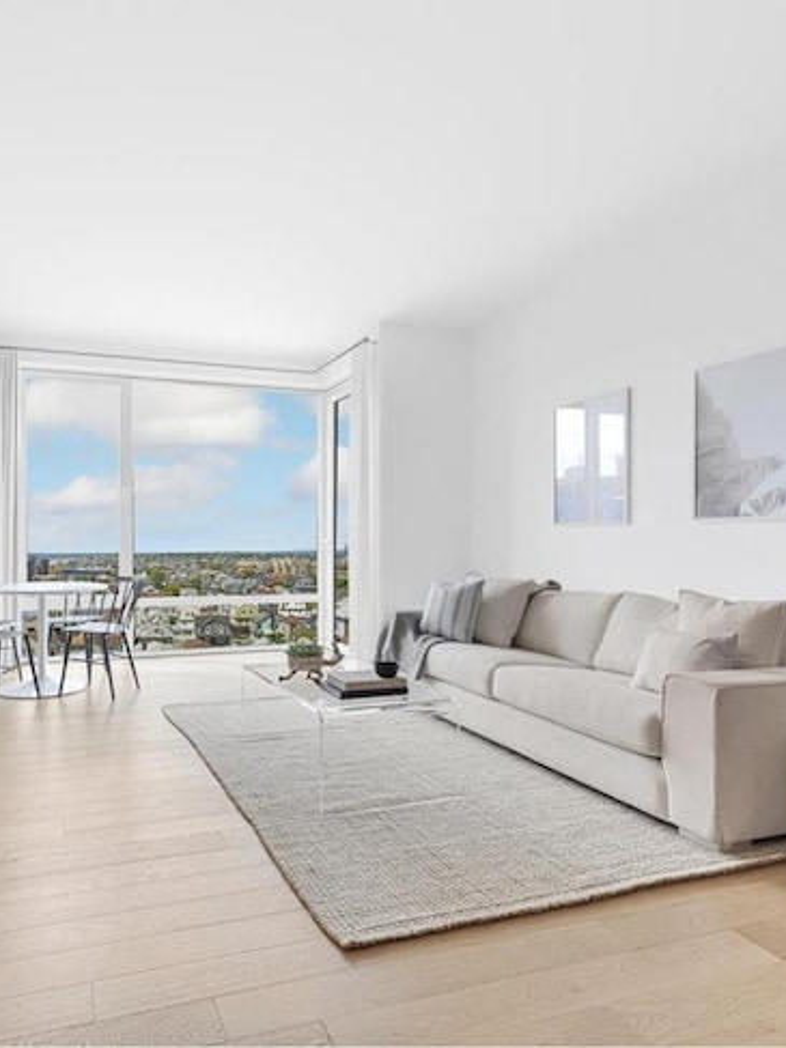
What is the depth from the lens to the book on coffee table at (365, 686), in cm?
330.7
